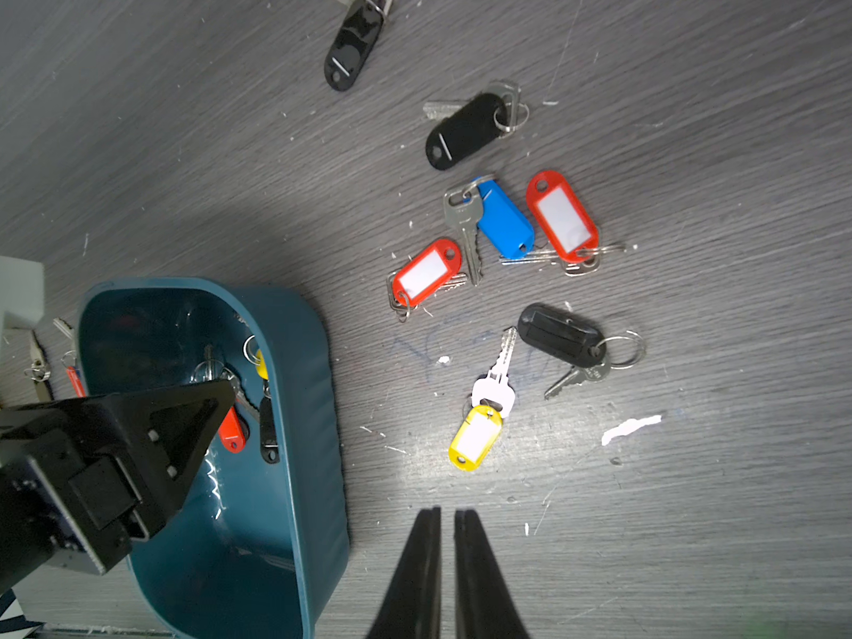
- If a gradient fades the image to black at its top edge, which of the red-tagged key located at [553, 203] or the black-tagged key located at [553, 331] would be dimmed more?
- the red-tagged key
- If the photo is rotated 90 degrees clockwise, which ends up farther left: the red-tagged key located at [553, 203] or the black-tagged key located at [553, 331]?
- the black-tagged key
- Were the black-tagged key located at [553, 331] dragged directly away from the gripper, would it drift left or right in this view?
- right
